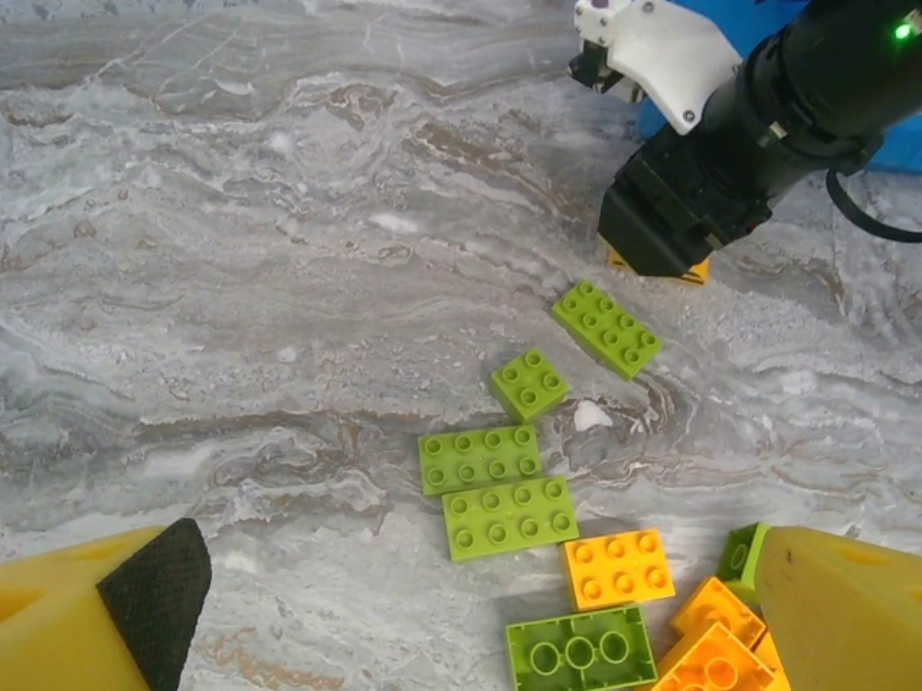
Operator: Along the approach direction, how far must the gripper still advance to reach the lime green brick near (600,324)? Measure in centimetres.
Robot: 24.6 cm
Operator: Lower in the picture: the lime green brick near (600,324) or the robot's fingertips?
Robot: The robot's fingertips
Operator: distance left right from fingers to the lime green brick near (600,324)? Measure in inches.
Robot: Right by 3.0 in
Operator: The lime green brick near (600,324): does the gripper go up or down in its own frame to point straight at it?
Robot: Down
